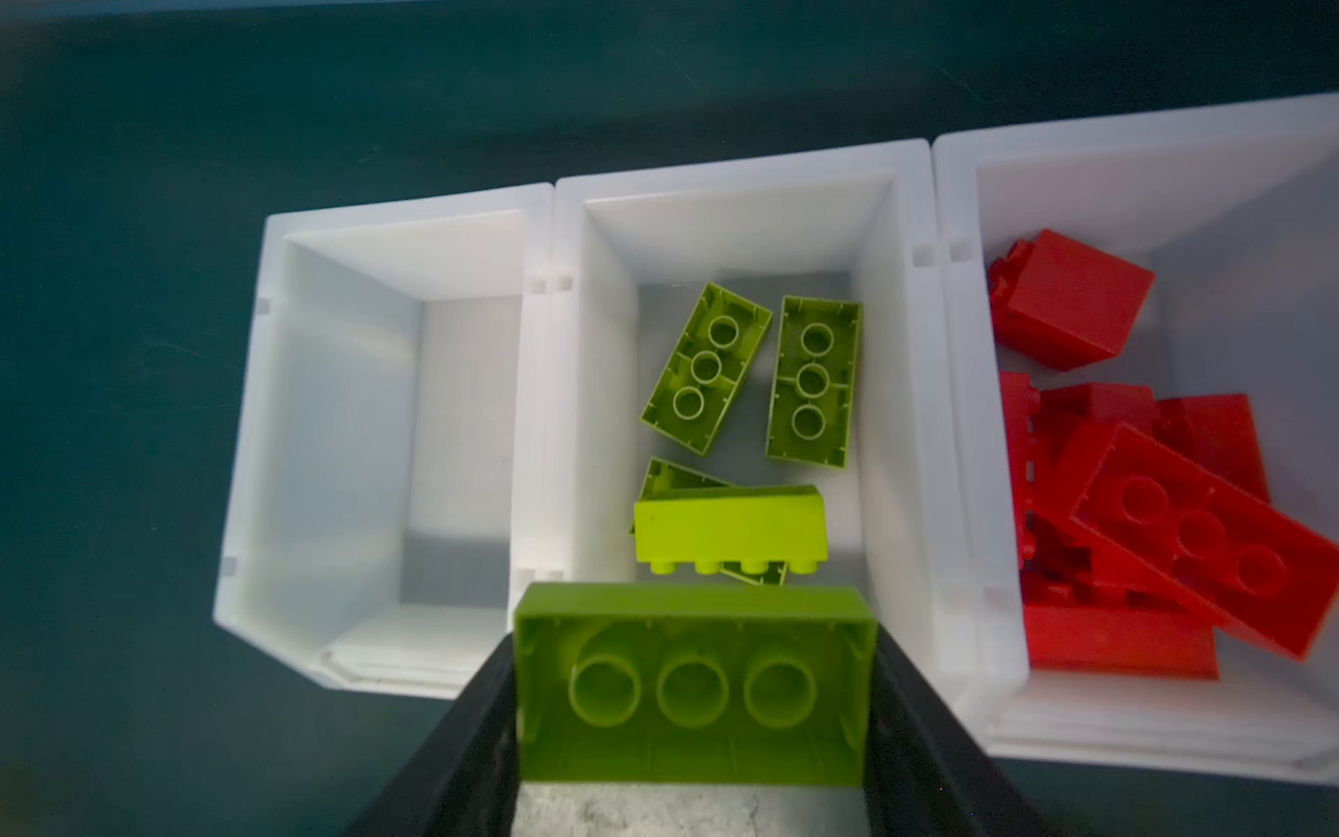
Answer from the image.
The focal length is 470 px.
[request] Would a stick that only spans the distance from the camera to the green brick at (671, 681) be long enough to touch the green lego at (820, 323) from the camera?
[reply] no
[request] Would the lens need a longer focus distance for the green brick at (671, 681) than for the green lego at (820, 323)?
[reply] no
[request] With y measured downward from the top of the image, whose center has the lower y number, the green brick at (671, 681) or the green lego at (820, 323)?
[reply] the green lego
